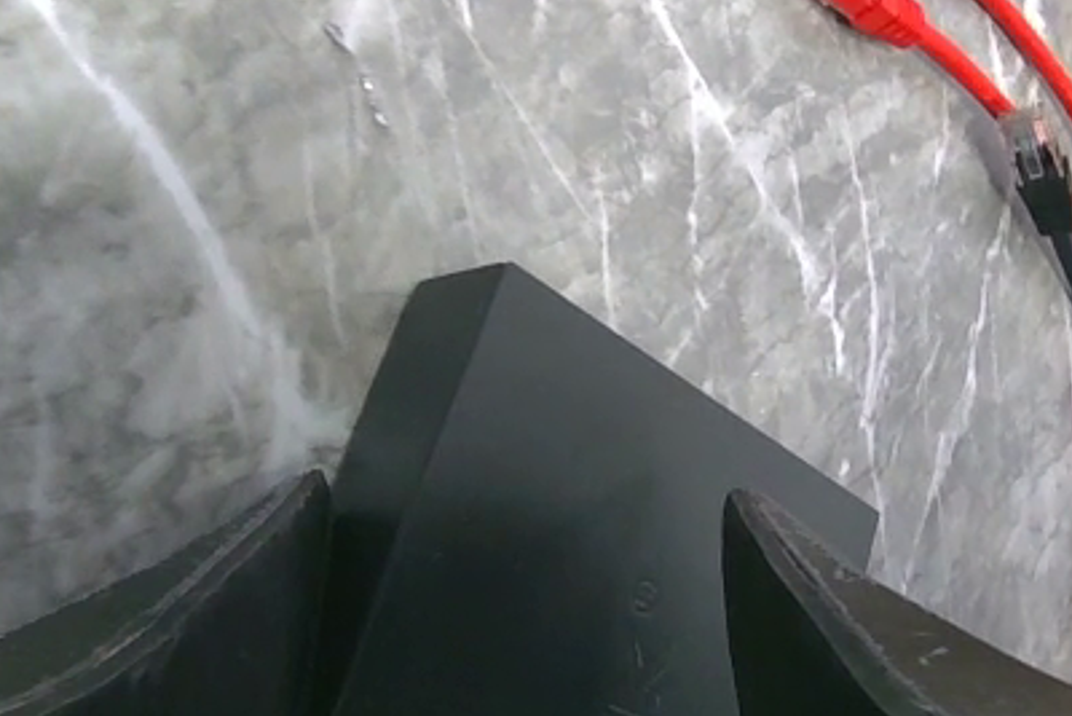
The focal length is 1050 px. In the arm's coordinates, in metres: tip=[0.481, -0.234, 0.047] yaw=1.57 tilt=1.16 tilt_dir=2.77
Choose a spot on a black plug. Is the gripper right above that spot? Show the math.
Black plug: pixel (1027, 159)
Where the gripper would land: (525, 509)
Error right in the picture ~ 0.178 m
Error up in the picture ~ 0.099 m
Picture right, in the arm's axes = (cos(yaw), sin(yaw)) = (cos(1.57), sin(1.57)) = (0.001, 1.000)
Picture up, in the arm's axes = (-sin(yaw), cos(yaw)) = (-1.000, 0.001)
Move = error right * picture right + error up * picture up = 0.178 * (0.001, 1.000) + 0.099 * (-1.000, 0.001) = (-0.099, 0.178) m
Goal = tip + move = (0.481, -0.234) + (-0.099, 0.178) = (0.382, -0.056) m
Length of the move = sqrt((-0.099)**2 + 0.178**2) = 0.204 m
Lined up (within 0.02 m)? 0.204 >= 0.02, so no
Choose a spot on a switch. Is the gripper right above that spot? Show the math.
Switch: pixel (545, 647)
Where the gripper would land: (525, 509)
Error right in the picture ~ 0.005 m
Error up in the picture ~ -0.019 m
Picture right, in the arm's axes = (cos(yaw), sin(yaw)) = (cos(1.57), sin(1.57)) = (0.001, 1.000)
Picture up, in the arm's axes = (-sin(yaw), cos(yaw)) = (-1.000, 0.001)
Move = error right * picture right + error up * picture up = 0.005 * (0.001, 1.000) + (-0.019) * (-1.000, 0.001) = (0.019, 0.005) m
Goal = tip + move = (0.481, -0.234) + (0.019, 0.005) = (0.500, -0.229) m
Length of the move = sqrt(0.019**2 + 0.005**2) = 0.01965 m
Lined up (within 0.02 m)? 0.01965 < 0.02, so yes
